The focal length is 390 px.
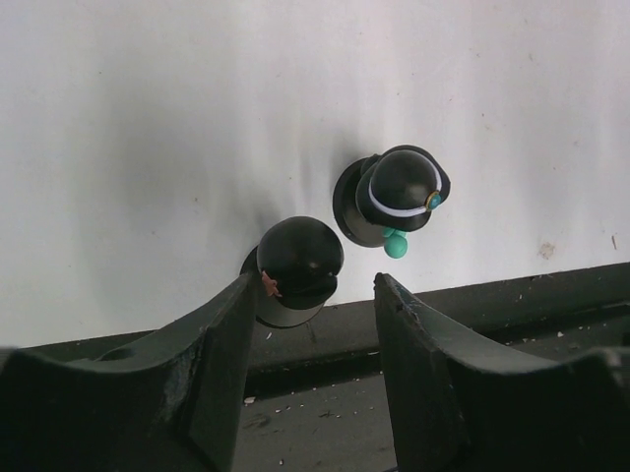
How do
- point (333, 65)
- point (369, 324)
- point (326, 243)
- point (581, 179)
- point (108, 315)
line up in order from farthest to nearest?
point (581, 179)
point (369, 324)
point (333, 65)
point (108, 315)
point (326, 243)

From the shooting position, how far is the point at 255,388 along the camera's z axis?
193mm

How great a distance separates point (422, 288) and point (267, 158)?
11.3 cm

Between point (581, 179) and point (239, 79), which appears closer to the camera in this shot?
point (239, 79)

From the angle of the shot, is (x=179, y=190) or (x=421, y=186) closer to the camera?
(x=421, y=186)

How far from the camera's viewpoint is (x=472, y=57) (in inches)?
8.45

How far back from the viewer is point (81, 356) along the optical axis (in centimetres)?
16.5

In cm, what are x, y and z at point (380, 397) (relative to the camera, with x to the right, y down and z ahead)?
(3.5, 8.9, 21.4)

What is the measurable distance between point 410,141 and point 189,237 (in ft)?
0.408

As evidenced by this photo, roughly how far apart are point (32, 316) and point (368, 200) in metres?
0.144

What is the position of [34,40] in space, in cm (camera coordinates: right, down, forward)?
(-10.8, -7.5, 14.5)

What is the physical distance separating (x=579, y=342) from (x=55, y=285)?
1.037 feet

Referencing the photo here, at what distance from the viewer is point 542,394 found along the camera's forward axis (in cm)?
4.5

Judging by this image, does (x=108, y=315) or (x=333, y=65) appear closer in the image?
(x=108, y=315)

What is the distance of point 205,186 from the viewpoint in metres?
0.172

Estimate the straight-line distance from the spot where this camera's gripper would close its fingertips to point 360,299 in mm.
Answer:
63

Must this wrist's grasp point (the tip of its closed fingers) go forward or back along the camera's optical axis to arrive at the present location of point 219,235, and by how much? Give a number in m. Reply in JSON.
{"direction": "forward", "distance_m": 0.027}

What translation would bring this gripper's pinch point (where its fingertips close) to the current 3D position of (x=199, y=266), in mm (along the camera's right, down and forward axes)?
(-52, -5, 26)

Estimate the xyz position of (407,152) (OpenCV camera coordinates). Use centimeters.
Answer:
(3.5, -3.4, 15.1)

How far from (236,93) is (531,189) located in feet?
0.611

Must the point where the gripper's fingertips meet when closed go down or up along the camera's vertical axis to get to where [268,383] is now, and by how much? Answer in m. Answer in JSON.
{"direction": "down", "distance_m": 0.056}

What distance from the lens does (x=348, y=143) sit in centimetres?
19.4

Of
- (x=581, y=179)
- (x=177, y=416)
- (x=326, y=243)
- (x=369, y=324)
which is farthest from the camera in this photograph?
(x=581, y=179)

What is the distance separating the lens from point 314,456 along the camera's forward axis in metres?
0.203

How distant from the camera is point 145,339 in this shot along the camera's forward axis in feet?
0.285

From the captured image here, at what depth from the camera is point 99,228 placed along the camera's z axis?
16.0 cm

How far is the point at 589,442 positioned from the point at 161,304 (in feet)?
0.543
